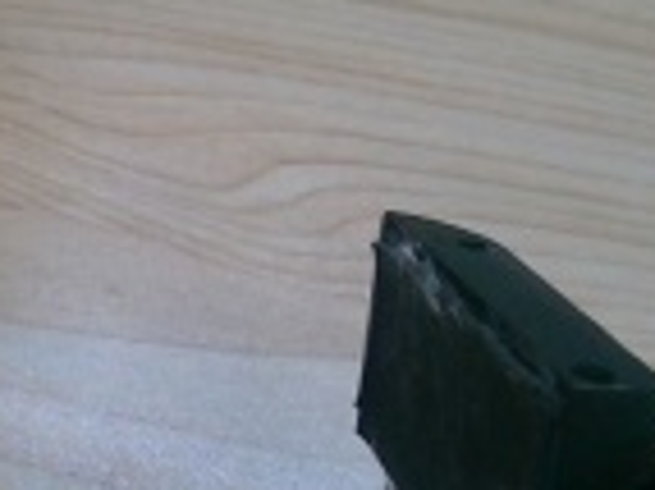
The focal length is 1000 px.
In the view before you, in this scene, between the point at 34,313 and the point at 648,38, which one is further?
the point at 648,38

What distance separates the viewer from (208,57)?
189 mm

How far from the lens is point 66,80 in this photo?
0.181 meters

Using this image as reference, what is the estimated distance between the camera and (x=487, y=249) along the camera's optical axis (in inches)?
3.95

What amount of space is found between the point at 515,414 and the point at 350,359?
0.241 feet

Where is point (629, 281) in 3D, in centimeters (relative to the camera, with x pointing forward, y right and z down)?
(17.2, 4.5, 0.6)

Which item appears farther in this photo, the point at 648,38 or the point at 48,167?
the point at 648,38

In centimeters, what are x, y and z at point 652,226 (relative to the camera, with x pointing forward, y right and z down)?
(17.9, 5.1, -0.3)

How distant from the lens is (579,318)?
0.089 m

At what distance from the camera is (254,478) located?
14.1 cm

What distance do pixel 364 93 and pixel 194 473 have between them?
8.1 centimetres

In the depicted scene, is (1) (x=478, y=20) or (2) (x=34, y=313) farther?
(1) (x=478, y=20)

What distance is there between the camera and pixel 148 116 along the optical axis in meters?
0.178

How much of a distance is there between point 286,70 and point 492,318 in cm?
11.1

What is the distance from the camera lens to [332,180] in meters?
0.175

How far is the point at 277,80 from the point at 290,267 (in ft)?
0.139

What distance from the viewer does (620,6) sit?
0.212m

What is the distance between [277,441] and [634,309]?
0.199ft

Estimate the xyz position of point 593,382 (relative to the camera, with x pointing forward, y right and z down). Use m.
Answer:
(0.080, 0.019, 0.010)

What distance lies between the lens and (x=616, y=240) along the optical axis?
0.177 m
